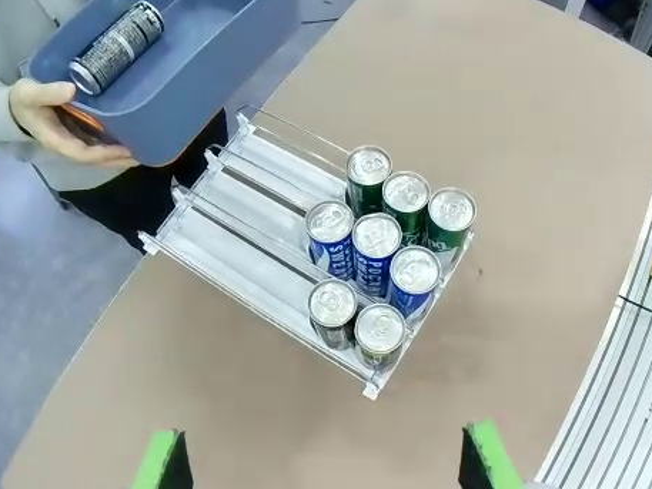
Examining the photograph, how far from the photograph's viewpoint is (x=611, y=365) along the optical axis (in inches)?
27.78

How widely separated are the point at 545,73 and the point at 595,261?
0.337 m

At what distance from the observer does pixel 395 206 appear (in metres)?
0.539

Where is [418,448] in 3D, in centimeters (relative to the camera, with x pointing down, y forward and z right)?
(24.1, 57.0, 11.1)

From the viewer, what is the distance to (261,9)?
479mm

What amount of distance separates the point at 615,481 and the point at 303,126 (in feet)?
2.376

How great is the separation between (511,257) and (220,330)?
1.294 ft

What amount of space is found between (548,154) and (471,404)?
0.386 m

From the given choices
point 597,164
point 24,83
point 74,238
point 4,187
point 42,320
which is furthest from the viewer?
point 4,187

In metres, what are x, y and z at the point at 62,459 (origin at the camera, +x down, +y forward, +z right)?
(0.287, 0.589, -0.359)

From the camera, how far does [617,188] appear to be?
0.684 metres

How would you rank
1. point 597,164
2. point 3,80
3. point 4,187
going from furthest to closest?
point 4,187 > point 597,164 > point 3,80

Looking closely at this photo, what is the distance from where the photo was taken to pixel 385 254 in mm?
517

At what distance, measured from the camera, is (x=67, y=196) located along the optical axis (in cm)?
79.5

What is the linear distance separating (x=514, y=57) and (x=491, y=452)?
81.8 cm

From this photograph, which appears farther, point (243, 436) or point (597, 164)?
point (597, 164)

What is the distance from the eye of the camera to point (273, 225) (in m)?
0.692

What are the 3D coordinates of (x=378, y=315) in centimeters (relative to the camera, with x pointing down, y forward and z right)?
(7.1, 50.9, 5.3)

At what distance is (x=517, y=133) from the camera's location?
0.732m

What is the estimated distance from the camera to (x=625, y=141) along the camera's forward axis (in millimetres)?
716

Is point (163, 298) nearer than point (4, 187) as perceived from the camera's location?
Yes

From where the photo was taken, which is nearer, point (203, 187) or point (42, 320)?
point (203, 187)

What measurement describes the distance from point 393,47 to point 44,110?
0.573 m
